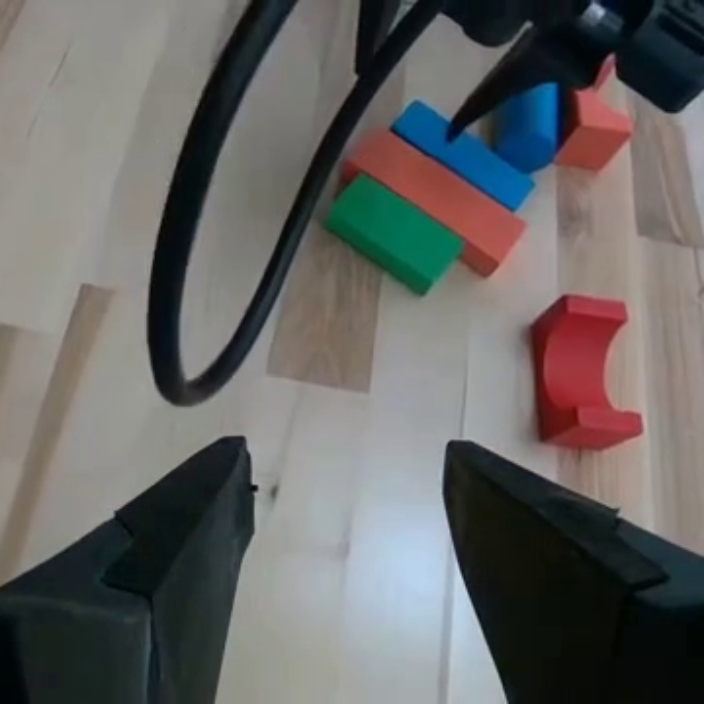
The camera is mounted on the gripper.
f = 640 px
Query: Asked to hand over the right-hand one of the two as seen in the picture, which would you give, the red arch or the orange bar near (x=386, y=157)?
Result: the red arch
Query: If the hand sits mid-frame, which side of it, right or left, has less room to spare because of the red arch?
Result: right
